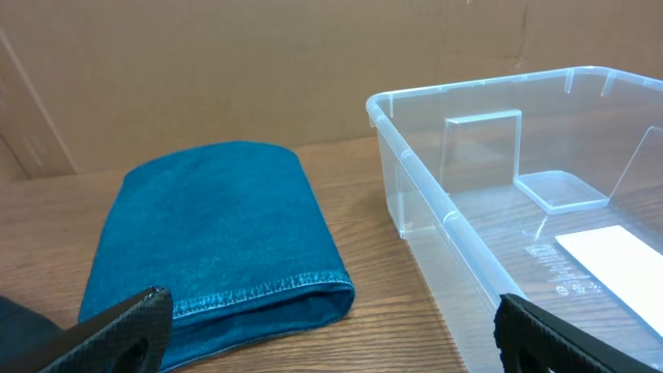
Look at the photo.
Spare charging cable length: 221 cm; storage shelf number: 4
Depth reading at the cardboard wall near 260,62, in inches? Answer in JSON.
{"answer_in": 21.4}
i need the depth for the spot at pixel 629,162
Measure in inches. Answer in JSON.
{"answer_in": 13.6}
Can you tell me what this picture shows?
A folded dark blue cloth lies on a wood-grain surface beside a clear plastic bin, with a brown cardboard wall behind and black gripper fingers at the bottom edge.
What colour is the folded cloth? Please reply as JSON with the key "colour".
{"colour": "dark teal blue"}
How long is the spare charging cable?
The spare charging cable is 221 cm long.
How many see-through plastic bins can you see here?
There is one see-through plastic bin.
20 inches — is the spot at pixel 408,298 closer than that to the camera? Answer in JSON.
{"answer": true}
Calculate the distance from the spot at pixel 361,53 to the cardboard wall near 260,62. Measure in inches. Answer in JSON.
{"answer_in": 6.5}
